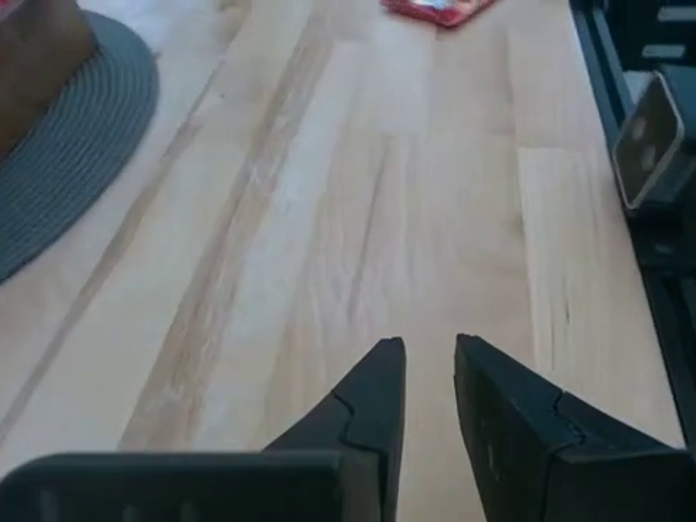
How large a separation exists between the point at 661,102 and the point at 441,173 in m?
0.098

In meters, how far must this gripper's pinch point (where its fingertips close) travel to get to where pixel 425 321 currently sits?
0.076

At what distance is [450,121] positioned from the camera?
26.0cm

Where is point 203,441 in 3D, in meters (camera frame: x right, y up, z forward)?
(-0.049, -0.062, 0.163)

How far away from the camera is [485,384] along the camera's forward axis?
0.264ft

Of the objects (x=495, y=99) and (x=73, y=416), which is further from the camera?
(x=495, y=99)

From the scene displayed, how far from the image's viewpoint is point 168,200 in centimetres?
24.0

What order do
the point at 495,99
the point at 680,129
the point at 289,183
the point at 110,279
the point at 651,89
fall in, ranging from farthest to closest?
1. the point at 495,99
2. the point at 289,183
3. the point at 110,279
4. the point at 651,89
5. the point at 680,129

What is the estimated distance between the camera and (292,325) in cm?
18.8

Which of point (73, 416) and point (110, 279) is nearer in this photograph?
point (73, 416)

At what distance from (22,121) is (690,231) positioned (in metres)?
0.346

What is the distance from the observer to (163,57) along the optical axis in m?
0.332

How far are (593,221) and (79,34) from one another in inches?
13.28

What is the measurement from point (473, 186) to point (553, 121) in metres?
0.072

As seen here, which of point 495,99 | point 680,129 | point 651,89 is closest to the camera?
point 680,129

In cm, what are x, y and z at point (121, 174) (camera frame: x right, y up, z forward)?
(-11.9, 4.5, 25.6)

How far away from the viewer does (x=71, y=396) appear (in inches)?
7.02

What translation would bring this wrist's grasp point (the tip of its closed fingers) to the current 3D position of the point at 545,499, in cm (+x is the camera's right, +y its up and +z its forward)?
(0.8, -1.1, -4.9)

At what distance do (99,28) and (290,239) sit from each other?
0.275 metres

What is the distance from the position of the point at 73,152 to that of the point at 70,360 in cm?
13.5

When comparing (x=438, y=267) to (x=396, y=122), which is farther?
(x=396, y=122)

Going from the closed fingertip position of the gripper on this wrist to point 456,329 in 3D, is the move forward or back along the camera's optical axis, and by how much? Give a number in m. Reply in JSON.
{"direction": "forward", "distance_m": 0.070}

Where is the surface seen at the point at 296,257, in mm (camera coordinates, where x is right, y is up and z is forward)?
(-22, 2, 209)

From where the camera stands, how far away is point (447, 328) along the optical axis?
0.180 metres

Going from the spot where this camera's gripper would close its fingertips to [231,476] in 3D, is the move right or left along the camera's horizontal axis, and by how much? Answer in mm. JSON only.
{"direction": "left", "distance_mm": 27}

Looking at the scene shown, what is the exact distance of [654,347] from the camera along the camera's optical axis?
0.166 metres

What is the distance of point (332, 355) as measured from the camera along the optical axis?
17.8 cm
